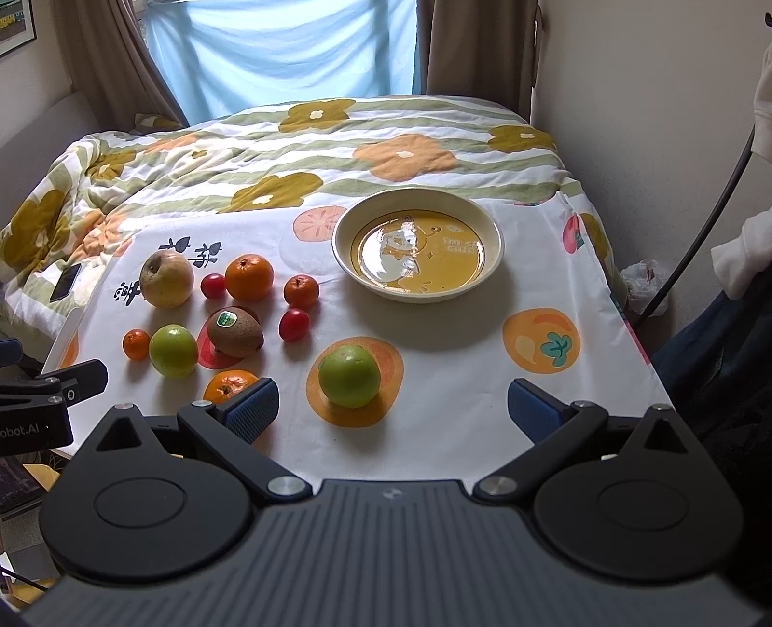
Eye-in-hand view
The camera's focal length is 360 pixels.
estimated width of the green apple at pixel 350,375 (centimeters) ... 5.1
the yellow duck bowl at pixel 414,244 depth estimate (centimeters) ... 44.3
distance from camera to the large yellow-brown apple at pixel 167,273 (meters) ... 0.356
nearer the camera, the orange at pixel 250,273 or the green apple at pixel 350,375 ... green apple
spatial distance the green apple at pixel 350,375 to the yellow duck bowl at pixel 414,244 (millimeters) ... 210
